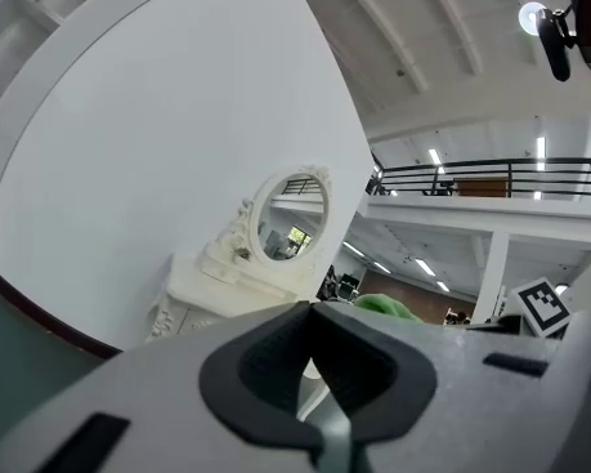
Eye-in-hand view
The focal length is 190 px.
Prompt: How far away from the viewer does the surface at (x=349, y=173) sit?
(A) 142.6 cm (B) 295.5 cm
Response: (A)

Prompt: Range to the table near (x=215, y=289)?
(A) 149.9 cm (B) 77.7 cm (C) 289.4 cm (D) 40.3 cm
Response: (B)

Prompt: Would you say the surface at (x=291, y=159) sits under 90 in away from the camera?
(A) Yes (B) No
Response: (A)

